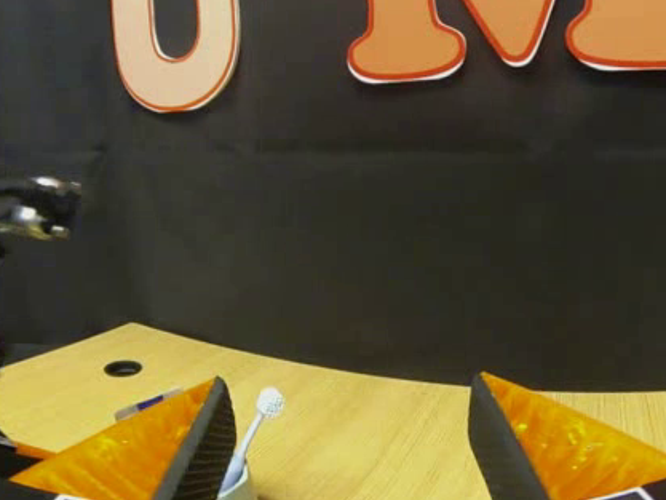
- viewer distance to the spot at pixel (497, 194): 46.7 centimeters
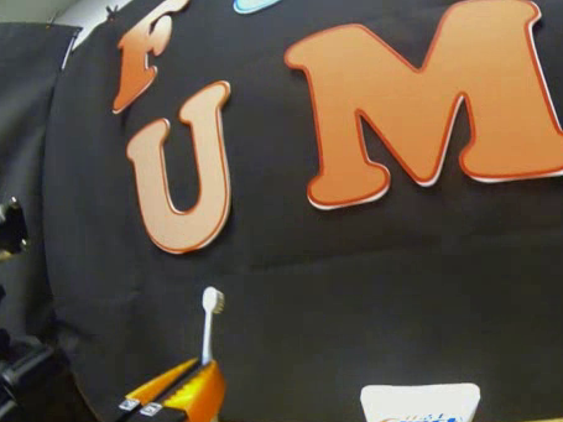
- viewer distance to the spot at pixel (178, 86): 74.3 centimeters
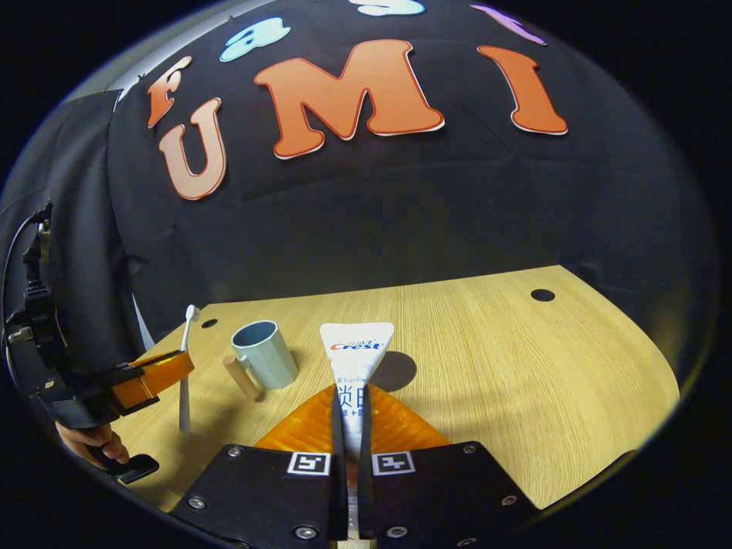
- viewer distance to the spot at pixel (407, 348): 35.8 centimeters
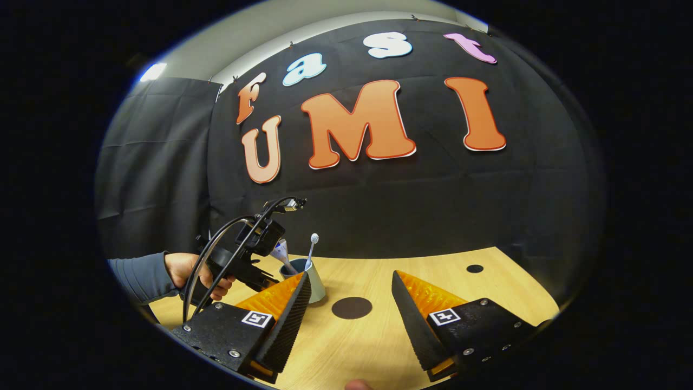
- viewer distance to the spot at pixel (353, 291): 42.3 centimeters
